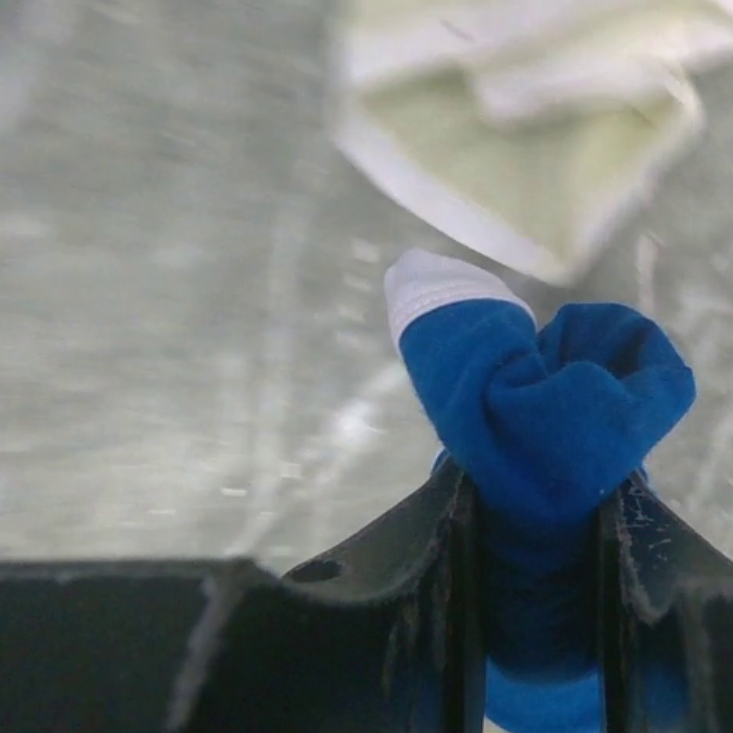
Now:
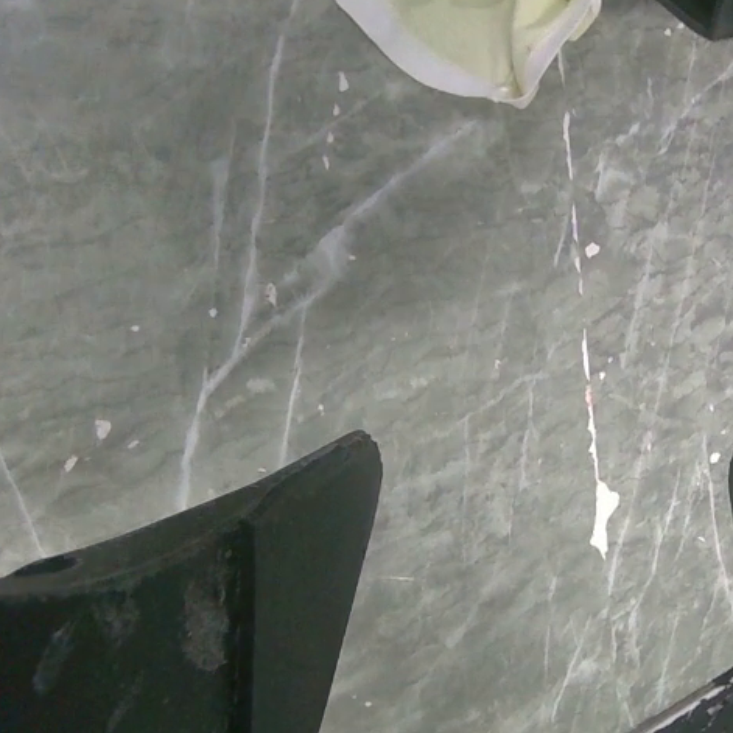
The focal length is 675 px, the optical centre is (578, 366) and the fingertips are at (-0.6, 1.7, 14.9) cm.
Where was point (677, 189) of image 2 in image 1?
out of view
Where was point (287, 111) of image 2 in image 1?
[301, 290]
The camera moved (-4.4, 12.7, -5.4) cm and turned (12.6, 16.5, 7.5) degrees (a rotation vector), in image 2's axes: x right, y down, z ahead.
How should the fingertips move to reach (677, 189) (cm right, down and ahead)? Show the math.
In image 1: out of view, so can't triangulate
Depth by eye ~ 35.1 cm
Right of the camera = (x - centre x) * depth / focal length = (677 - 578) * 35.1 / 675 = 5.1 cm
Down from the camera = (y - centre y) * depth / focal length = (189 - 366) * 35.1 / 675 = -9.2 cm
From the fingertips = (right, down, depth) - fingertips = (5.1, -9.2, 35.1) - (-0.6, 1.7, 14.9) = (5.7, -10.9, 20.2) cm
Between the fingers? no
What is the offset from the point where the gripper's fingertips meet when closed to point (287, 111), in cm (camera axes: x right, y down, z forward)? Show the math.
In image 1: (301, 290)
Lens distortion: small
Without the rotation = (301, 290) rotated by (-12.6, -16.5, -7.5) degrees = (33, 498)
Parallax in y = 498 - 111 = 387 px
Pixels from centre = 498 - 366 = 132 px
Depth = (focal length * move down - pixels from centre * move ahead) / parallax = (675 * 12.7 - 132 * (-5.4)) / 387 = (8572.5 - (-712.8)) / 387 = 9285.3 / 387 = 24.0 cm
Right of the camera ~ -10.5 cm
Down from the camera ~ -9.2 cm
From the fingertips = (right, down, depth) - fingertips = (-10.5, -9.2, 24.0) - (-0.6, 1.7, 14.9) = (-9.9, -10.9, 9.1) cm
Between the fingers? no
